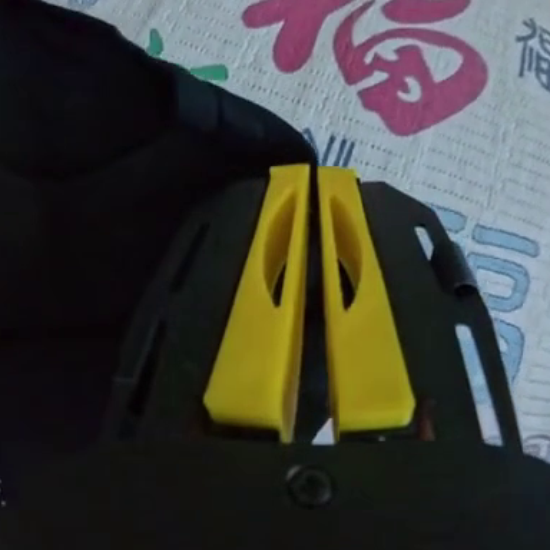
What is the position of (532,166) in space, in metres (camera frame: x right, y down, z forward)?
(0.179, -0.068, 0.236)

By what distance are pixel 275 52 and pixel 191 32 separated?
0.200 feet

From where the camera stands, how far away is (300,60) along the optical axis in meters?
0.23

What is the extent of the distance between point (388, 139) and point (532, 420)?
0.22 metres

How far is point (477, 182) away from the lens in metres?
0.24

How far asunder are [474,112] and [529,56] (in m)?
0.07

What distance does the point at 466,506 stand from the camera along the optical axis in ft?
0.16

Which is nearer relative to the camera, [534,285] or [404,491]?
[404,491]

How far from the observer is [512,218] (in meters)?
0.24

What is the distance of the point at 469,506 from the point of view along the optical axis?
4.8cm

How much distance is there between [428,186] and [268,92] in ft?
0.39

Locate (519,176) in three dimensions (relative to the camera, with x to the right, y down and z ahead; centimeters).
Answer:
(16.7, -6.1, 23.7)

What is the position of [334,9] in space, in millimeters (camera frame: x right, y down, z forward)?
(38, -180, 233)

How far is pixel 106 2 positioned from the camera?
9.36 inches

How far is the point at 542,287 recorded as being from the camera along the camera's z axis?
9.49 inches

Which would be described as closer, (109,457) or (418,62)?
(109,457)

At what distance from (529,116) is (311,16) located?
0.17m

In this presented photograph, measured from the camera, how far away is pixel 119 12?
0.780 ft

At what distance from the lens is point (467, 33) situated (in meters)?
0.23

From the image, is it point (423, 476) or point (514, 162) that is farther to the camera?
point (514, 162)

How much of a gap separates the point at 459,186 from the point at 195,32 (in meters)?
0.21
